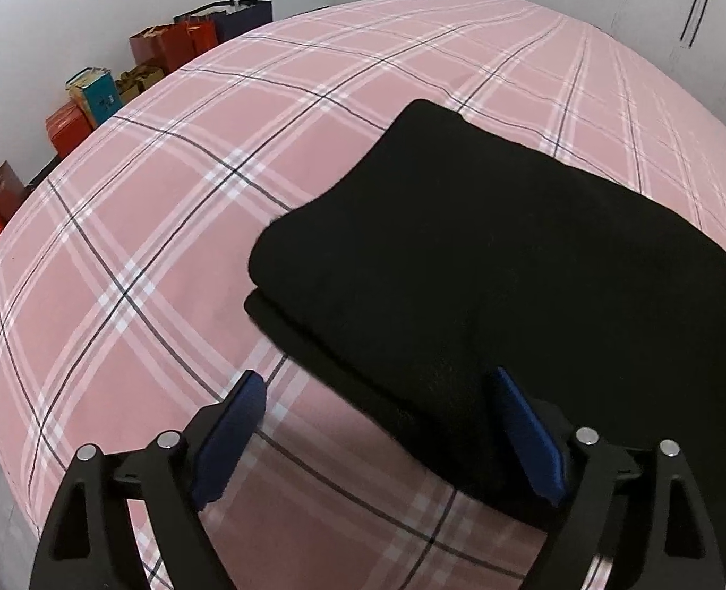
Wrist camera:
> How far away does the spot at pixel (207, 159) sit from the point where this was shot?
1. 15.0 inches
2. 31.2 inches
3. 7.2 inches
3
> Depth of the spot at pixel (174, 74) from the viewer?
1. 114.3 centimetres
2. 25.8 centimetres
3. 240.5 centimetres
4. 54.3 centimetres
2
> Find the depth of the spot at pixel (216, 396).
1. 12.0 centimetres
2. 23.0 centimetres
1
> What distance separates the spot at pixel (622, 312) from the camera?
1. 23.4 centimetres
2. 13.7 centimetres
2
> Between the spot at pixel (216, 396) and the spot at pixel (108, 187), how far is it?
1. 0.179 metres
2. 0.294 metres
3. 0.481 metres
1
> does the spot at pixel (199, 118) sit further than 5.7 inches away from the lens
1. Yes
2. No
1
